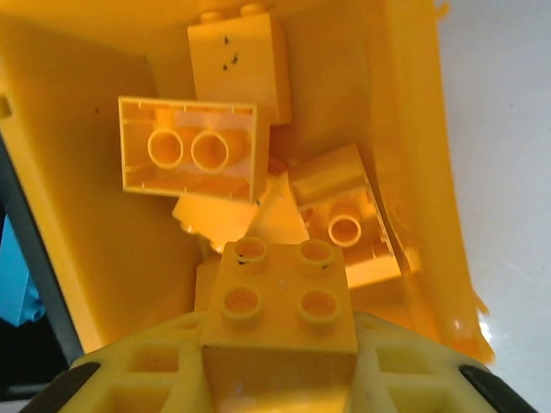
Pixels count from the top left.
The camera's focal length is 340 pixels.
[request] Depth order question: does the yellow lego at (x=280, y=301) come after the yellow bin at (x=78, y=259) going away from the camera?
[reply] Nope.
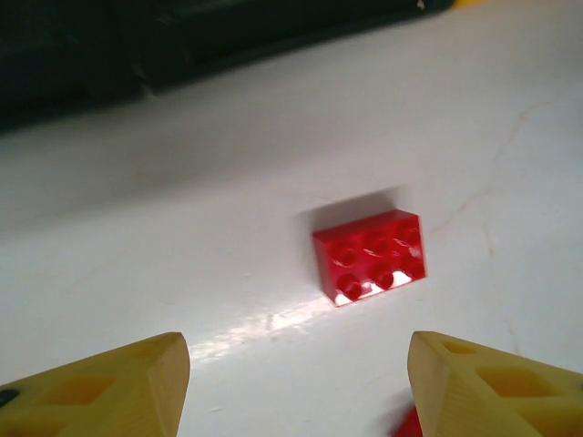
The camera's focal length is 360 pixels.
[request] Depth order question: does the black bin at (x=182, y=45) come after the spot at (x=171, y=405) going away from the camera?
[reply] Yep.
